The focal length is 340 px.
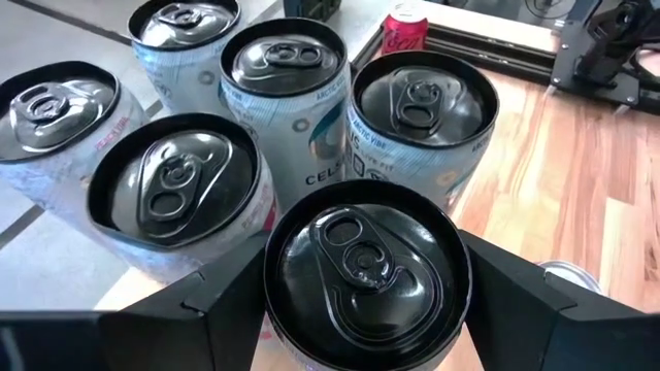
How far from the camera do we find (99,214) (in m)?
0.100

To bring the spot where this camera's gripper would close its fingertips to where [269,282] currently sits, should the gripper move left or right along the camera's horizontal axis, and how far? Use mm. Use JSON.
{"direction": "left", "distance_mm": 27}

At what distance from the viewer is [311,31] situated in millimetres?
152

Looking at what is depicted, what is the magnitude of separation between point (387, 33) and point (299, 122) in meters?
0.448

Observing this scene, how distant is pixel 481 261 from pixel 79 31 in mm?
3050

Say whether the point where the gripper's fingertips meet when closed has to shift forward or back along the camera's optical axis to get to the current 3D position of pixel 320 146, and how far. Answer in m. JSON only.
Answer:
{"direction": "forward", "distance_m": 0.044}

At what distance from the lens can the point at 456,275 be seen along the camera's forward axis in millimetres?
94

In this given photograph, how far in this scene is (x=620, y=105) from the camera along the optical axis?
523mm

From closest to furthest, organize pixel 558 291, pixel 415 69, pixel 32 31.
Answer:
pixel 558 291 → pixel 415 69 → pixel 32 31

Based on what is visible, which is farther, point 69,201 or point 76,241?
point 76,241

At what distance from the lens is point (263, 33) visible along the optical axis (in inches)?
6.00

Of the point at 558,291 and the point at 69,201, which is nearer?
the point at 558,291

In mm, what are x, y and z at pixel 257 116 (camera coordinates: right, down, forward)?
(-30, -29, 135)

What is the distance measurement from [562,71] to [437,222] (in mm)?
621

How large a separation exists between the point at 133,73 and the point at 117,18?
74.5 centimetres

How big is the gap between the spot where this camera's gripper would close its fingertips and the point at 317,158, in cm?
6.1

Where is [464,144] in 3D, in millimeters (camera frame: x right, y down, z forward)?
(44, -15, 111)

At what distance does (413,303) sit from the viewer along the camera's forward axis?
0.085m

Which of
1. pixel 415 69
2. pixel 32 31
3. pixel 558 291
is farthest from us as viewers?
pixel 32 31

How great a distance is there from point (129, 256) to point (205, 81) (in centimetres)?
9.5

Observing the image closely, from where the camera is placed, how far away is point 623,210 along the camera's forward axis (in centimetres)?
43.5

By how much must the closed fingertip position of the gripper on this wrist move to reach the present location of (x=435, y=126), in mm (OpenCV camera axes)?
(27, -41, 9)

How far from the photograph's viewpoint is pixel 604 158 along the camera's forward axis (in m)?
0.484

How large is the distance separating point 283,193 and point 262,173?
6.5 centimetres

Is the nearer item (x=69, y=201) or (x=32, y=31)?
(x=69, y=201)

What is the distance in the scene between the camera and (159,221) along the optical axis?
0.097 meters

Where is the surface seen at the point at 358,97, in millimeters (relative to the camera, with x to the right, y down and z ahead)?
(10, -35, 127)
